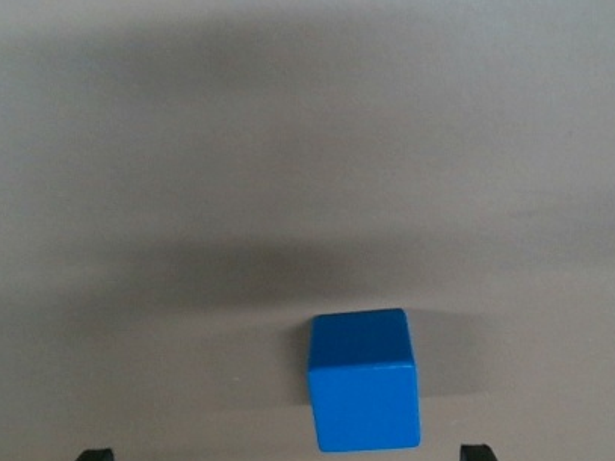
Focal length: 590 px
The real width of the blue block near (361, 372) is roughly five centimetres.
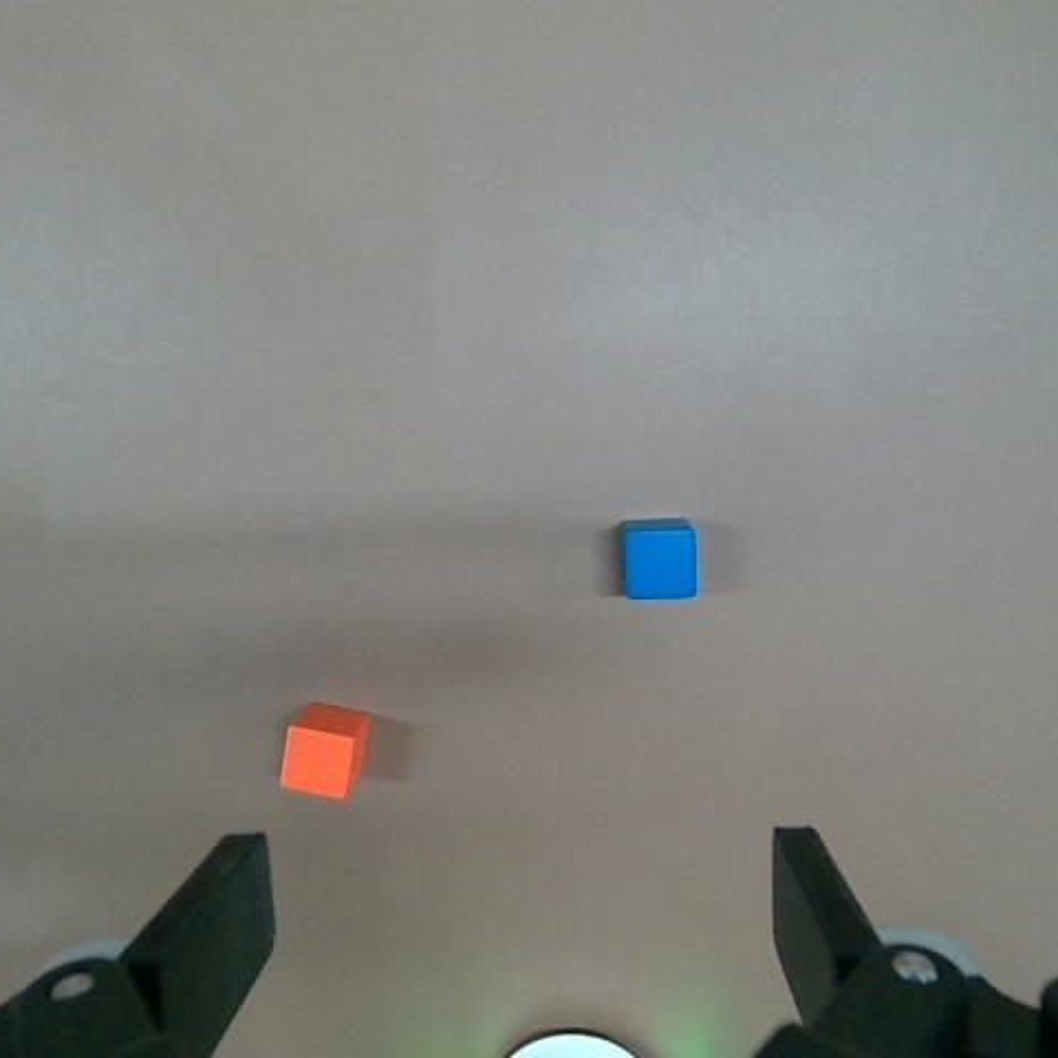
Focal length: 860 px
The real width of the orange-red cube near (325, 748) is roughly five centimetres.
